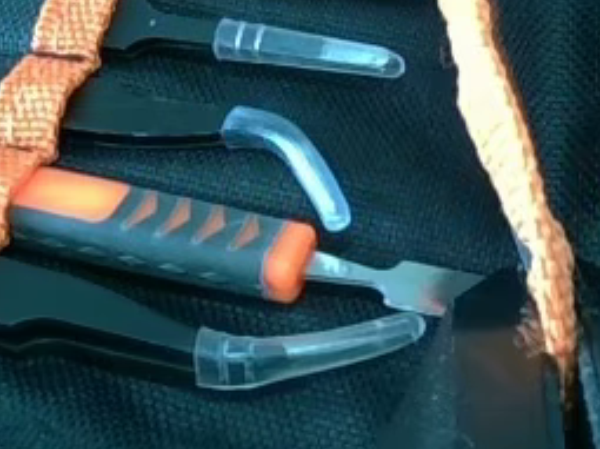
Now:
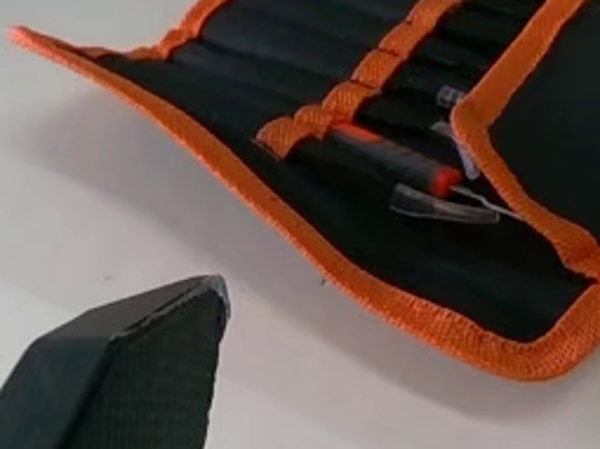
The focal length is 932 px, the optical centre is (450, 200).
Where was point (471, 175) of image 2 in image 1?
[338, 220]
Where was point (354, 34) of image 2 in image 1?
out of view
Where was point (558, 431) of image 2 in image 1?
out of view
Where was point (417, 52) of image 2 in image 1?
out of view
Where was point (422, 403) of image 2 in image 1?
out of view
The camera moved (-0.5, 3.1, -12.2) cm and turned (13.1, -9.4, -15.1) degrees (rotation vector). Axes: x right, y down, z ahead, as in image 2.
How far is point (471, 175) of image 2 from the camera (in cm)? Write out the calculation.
Match in image 1: (338, 220)
Lens distortion: small
With the camera's turn undone = (338, 220) rotated by (-13.1, 9.4, 15.1) degrees = (459, 424)
Shift in y = 424 - 175 = 249 px
Pixels from centre = 424 - 200 = 224 px
Depth = (focal length * move down - pixels from centre * move ahead) / shift = (932 * 3.1 - 224 * (-12.2)) / 249 = (2889.2 - (-2732.8)) / 249 = 5622 / 249 = 22.6 cm
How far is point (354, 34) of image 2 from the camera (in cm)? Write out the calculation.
Match in image 1: out of view, so can't triangulate
Depth by eye ~ 27.3 cm
